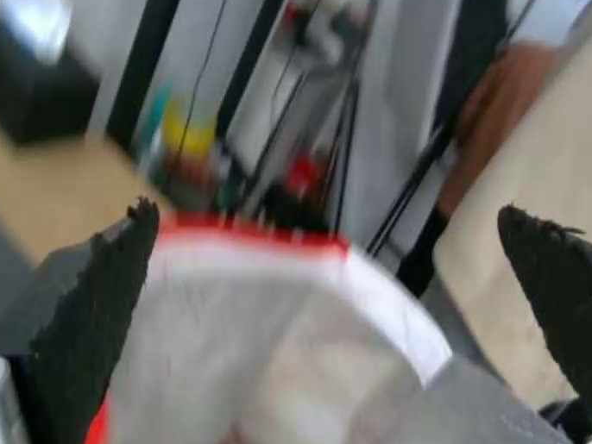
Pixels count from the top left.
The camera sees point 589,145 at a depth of 24.6 in.
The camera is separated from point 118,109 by 34.2 in.
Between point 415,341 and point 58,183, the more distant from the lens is point 58,183.
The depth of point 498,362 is 27.2 in.
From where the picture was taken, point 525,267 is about 4.4 in away.
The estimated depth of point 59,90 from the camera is 23.5 in.
